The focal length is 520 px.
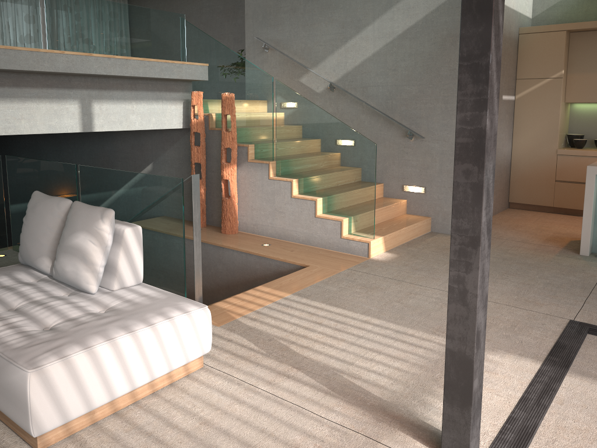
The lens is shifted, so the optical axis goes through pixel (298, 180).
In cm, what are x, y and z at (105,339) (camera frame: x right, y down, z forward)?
(-89, 73, 238)

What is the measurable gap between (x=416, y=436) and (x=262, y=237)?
3668 millimetres

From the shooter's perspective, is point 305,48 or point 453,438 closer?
point 453,438

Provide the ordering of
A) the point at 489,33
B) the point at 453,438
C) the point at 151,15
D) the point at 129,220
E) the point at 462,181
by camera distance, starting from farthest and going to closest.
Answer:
1. the point at 151,15
2. the point at 129,220
3. the point at 453,438
4. the point at 462,181
5. the point at 489,33

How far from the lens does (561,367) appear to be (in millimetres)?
2927

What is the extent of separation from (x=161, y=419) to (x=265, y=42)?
5.74 metres

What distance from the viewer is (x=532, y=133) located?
23.7 ft

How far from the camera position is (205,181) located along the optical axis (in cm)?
629

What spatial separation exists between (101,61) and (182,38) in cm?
127

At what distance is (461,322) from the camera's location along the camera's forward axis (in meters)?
2.07

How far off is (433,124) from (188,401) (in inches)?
172

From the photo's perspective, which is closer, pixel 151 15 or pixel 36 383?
pixel 36 383

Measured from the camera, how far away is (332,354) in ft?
10.1

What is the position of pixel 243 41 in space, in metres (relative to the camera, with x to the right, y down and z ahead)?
(-1.19, -3.03, 11.22)

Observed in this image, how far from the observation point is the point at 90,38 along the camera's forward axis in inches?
203

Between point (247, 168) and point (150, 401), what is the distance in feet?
11.7

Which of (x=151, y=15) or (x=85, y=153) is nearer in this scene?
(x=151, y=15)

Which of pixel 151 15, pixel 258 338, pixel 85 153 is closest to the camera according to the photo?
pixel 258 338

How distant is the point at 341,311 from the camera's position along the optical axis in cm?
373

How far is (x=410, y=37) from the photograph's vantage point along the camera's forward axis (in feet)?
19.8

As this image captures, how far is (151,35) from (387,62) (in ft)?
9.11

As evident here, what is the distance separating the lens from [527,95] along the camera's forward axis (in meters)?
7.22

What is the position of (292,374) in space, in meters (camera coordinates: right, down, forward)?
(-0.03, 1.07, 2.84)
